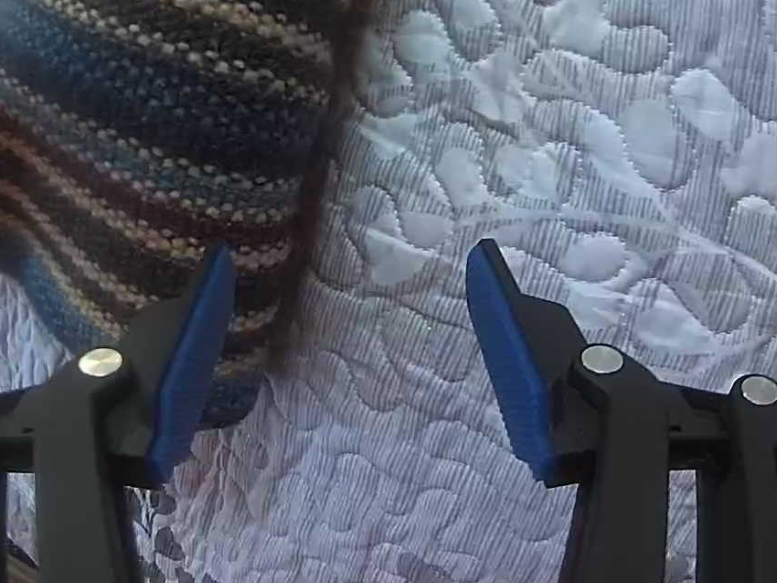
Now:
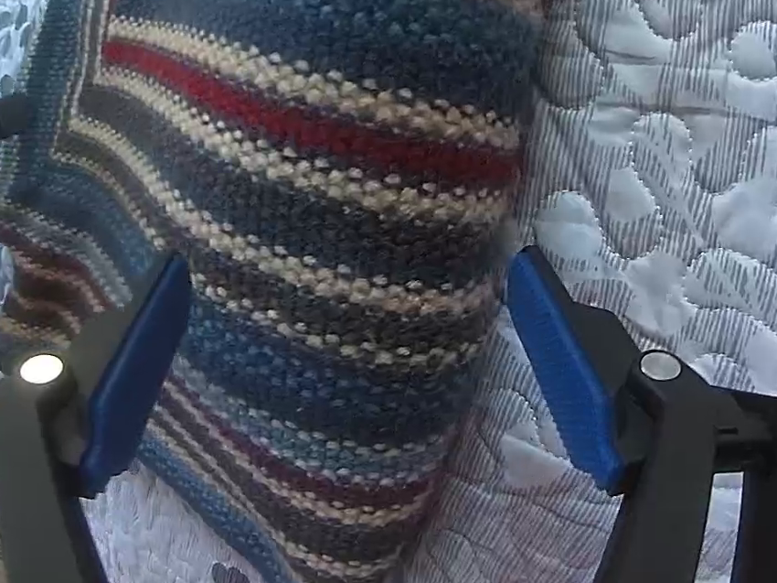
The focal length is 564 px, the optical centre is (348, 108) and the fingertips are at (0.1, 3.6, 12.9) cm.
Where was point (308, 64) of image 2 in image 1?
out of view
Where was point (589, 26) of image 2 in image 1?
out of view
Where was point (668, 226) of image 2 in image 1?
[505, 32]
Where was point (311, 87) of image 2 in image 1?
out of view
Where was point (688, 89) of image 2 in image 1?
out of view
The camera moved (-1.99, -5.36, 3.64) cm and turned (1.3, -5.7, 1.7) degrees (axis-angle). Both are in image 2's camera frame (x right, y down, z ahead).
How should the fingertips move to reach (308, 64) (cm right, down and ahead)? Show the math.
Match in image 1: out of view, so can't triangulate
Depth ≈ 13.0 cm
Right of the camera = (x - centre x) × depth / focal length = (308 - 348) × 13.0 / 564 = -0.9 cm
Down from the camera = (y - centre y) × depth / focal length = (64 - 108) × 13.0 / 564 = -1.0 cm
From the fingertips = (right, down, depth) - fingertips = (-0.9, -1.0, 13.0) - (0.1, 3.6, 12.9) = (-1.0, -4.6, 0.1) cm
Between the fingers? no
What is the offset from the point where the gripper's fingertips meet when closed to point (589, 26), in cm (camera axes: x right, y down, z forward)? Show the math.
Match in image 1: out of view, so can't triangulate
Depth ≈ 15.1 cm
Right of the camera ≈ 7.0 cm
Down from the camera ≈ -2.4 cm
From the fingertips = (right, down, depth) - fingertips = (7.0, -2.4, 15.1) - (0.1, 3.6, 12.9) = (6.9, -6.0, 2.2) cm
Between the fingers? no
